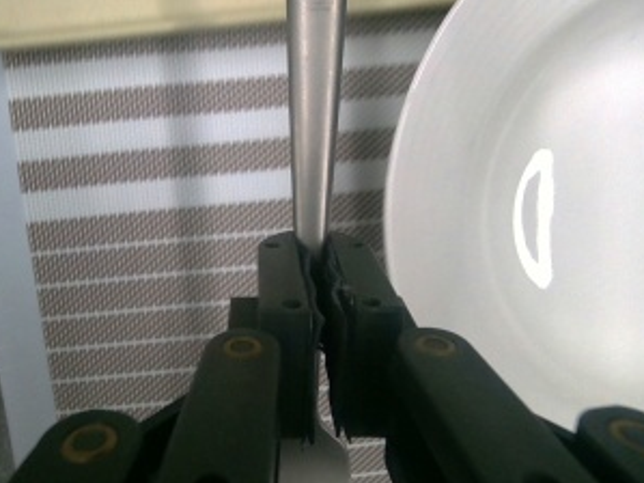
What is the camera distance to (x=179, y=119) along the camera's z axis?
168 millimetres

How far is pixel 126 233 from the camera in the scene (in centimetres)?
16.9

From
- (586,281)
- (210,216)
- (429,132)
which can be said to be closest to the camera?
(429,132)

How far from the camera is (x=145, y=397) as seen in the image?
0.582 ft

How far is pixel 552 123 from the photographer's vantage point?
7.22 inches

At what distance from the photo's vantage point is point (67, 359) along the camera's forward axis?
172 millimetres

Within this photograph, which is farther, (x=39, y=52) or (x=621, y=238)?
(x=621, y=238)

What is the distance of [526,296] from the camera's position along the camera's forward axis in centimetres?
19.0

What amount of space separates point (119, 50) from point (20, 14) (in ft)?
0.12

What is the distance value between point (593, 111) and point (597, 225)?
1.69 inches

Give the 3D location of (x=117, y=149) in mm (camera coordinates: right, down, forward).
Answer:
(-76, -34, 165)

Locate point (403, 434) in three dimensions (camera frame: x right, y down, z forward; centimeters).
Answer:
(1.2, 2.9, 7.2)

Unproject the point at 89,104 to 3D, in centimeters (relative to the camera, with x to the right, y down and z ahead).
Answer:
(-8.5, -5.0, 16.2)

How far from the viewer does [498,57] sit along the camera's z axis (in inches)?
6.12

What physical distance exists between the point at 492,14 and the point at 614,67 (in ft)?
0.20

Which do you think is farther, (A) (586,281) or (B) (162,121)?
(A) (586,281)

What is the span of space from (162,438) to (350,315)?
0.03 meters

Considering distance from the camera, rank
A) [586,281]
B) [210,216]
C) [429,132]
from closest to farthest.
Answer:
1. [429,132]
2. [210,216]
3. [586,281]

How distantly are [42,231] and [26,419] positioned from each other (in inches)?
3.00

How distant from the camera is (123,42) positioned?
0.531 ft

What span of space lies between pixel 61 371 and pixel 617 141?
230 millimetres

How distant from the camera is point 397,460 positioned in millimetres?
73

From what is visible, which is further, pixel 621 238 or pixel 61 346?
pixel 621 238
